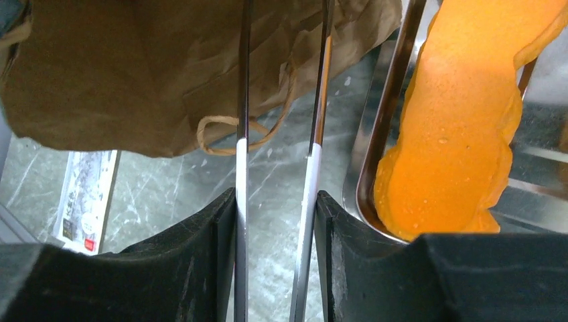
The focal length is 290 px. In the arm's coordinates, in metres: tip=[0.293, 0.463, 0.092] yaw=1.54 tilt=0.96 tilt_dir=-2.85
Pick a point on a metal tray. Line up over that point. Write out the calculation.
Metal tray: pixel (529, 210)
Going straight down, the gripper lands at: (324, 186)
Error right in the picture ~ 0.126 m
Error up in the picture ~ -0.011 m
Picture right, in the arm's axes = (cos(yaw), sin(yaw)) = (cos(1.54), sin(1.54)) = (0.031, 1.000)
Picture up, in the arm's axes = (-sin(yaw), cos(yaw)) = (-1.000, 0.031)
Move = error right * picture right + error up * picture up = 0.126 * (0.031, 1.000) + (-0.011) * (-1.000, 0.031) = (0.015, 0.126) m
Target = tip + move = (0.293, 0.463) + (0.015, 0.126) = (0.308, 0.589) m
Length of the move = sqrt(0.015**2 + 0.126**2) = 0.127 m
Lined up before the move (within 0.02 m)? 0.127 >= 0.02, so no
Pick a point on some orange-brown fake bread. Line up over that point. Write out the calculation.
Orange-brown fake bread: pixel (443, 172)
Going straight down, the gripper lands at: (324, 186)
Error right in the picture ~ 0.078 m
Error up in the picture ~ 0.011 m
Picture right, in the arm's axes = (cos(yaw), sin(yaw)) = (cos(1.54), sin(1.54)) = (0.031, 1.000)
Picture up, in the arm's axes = (-sin(yaw), cos(yaw)) = (-1.000, 0.031)
Move = error right * picture right + error up * picture up = 0.078 * (0.031, 1.000) + 0.011 * (-1.000, 0.031) = (-0.009, 0.078) m
Target = tip + move = (0.293, 0.463) + (-0.009, 0.078) = (0.284, 0.541) m
Length of the move = sqrt((-0.009)**2 + 0.078**2) = 0.079 m
Lined up before the move (within 0.02 m)? 0.079 >= 0.02, so no
